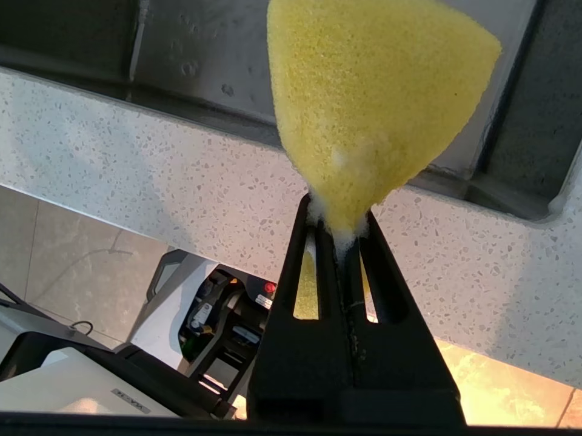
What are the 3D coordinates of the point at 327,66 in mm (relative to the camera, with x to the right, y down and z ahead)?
(10, -42, 106)

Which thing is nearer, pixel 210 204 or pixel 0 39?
pixel 210 204

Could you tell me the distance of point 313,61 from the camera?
0.351 feet

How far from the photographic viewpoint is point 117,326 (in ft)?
4.755

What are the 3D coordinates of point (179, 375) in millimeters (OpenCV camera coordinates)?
(-148, 209, 513)

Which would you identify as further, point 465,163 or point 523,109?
point 465,163

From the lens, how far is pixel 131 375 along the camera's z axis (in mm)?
420

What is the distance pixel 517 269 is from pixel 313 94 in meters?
0.232

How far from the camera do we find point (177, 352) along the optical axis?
42.79 inches

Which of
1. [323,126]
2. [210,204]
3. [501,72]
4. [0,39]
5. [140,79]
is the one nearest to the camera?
[323,126]

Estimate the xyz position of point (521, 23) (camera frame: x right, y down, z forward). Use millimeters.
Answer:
(266, -225, 440)

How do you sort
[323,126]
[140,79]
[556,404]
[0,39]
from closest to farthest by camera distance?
[323,126], [0,39], [140,79], [556,404]

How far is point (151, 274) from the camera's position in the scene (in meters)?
1.403

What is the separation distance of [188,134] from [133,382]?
0.280 metres

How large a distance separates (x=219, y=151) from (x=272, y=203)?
0.059 m

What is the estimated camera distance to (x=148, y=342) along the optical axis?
3.624 ft

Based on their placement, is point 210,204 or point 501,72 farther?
point 501,72

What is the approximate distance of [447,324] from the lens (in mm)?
286

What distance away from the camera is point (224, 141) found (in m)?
0.304

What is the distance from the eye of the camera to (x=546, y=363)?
27.3 cm

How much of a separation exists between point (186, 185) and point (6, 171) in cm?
18.2

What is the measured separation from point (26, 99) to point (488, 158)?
47.7 cm

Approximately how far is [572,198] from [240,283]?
2.934ft
